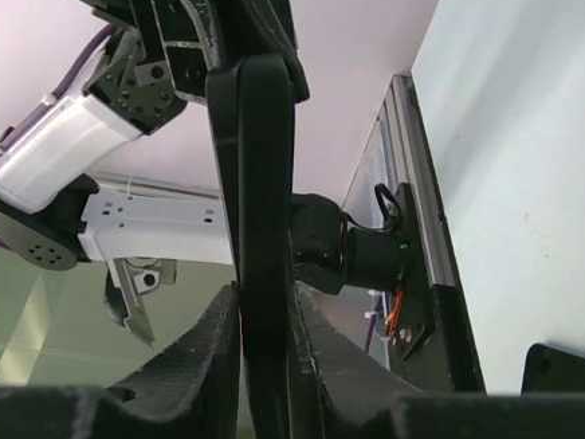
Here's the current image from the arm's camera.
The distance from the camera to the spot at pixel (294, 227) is 20.4 in.
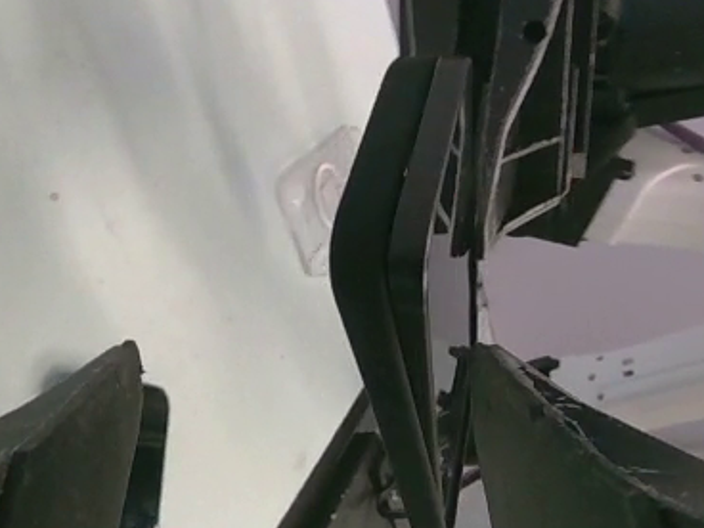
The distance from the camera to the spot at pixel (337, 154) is 24.1 in.
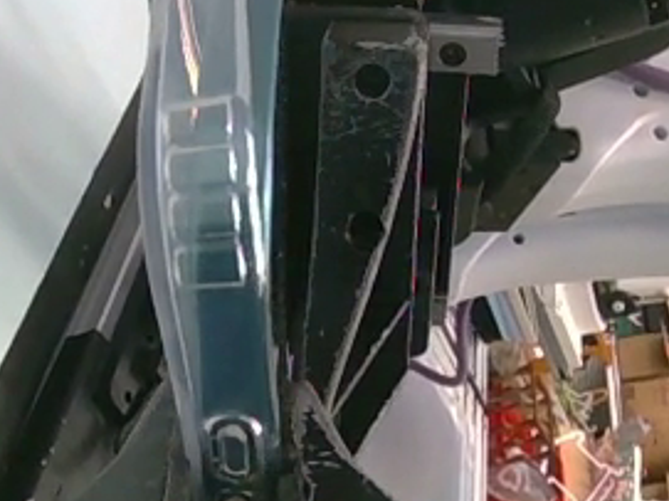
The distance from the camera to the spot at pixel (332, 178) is 8.4 in.
